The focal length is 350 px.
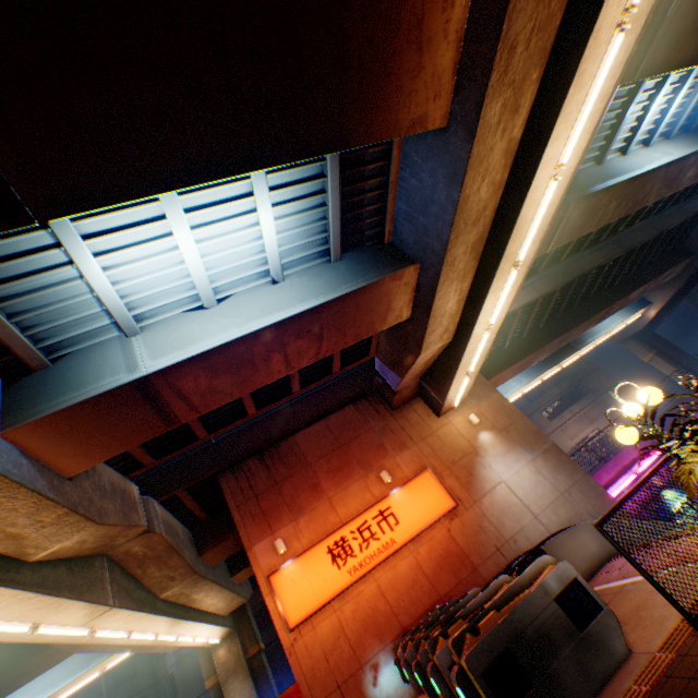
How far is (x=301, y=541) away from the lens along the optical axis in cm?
1202

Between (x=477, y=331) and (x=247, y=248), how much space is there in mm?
7393

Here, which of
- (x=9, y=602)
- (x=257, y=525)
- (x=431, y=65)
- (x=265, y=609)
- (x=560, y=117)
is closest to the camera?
(x=431, y=65)

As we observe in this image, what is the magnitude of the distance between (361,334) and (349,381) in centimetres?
640

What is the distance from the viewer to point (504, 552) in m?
11.8

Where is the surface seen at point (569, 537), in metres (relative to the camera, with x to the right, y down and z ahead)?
(5.17, 4.41, 8.17)

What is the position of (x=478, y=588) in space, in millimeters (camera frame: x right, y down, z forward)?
(2853, 5284, 7703)

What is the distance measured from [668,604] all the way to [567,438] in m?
43.6

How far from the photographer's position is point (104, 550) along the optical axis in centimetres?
1045

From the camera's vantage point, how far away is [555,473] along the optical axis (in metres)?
13.6

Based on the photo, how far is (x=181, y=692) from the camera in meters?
27.4

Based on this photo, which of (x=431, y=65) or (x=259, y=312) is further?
(x=259, y=312)

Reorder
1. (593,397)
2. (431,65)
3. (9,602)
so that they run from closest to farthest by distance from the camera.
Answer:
(431,65) < (9,602) < (593,397)

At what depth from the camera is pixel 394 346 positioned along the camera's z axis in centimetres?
1279

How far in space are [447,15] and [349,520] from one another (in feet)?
43.7

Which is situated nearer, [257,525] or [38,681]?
[257,525]

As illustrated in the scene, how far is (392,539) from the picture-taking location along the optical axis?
468 inches

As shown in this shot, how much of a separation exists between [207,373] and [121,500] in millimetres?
5201

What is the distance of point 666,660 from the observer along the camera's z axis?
3.61 meters

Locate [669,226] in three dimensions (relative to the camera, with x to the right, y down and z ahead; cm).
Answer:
(2355, -903, 2567)

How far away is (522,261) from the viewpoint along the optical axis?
31.9 feet

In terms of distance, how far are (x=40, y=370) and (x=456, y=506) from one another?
1286cm

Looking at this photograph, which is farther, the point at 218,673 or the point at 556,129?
the point at 218,673
